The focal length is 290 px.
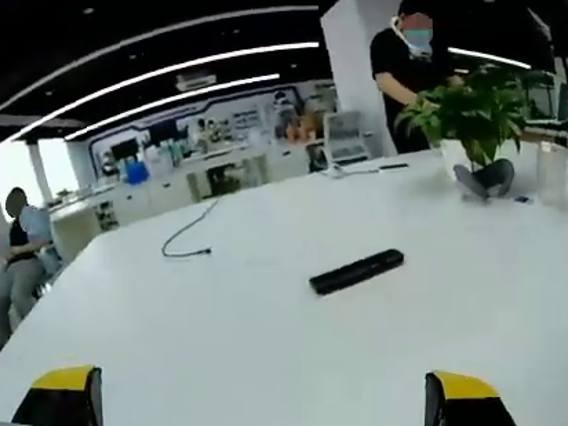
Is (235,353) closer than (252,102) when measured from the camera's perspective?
Yes

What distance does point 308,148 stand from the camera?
2.81 meters

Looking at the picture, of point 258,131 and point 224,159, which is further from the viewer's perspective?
point 258,131

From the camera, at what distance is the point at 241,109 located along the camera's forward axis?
488.6 cm

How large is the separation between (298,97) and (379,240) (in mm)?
4930

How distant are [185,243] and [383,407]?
603 mm

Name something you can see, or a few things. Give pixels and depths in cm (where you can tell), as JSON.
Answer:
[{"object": "standing person", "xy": [407, 53], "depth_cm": 131.7}, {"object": "black remote control", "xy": [357, 272], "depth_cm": 40.2}, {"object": "white table", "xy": [225, 383], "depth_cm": 25.8}, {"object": "black cable", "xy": [192, 224]}, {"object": "seated person", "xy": [25, 246], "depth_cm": 139.9}]

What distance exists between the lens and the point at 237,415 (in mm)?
216

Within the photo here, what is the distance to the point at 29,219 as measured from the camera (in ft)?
4.97

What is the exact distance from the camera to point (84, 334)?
1.202ft

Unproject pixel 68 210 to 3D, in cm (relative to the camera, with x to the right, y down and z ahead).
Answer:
(-223.8, -5.9, 243.3)

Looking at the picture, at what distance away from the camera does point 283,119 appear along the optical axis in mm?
3216

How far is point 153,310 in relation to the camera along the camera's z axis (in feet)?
1.36

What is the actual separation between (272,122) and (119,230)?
2701 mm

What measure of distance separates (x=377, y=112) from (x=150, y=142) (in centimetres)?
368.4

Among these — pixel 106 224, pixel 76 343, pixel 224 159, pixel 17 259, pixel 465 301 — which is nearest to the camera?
pixel 465 301

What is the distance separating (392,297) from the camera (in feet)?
1.13

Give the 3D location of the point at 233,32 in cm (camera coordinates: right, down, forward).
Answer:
(-75.1, -288.0, 394.0)
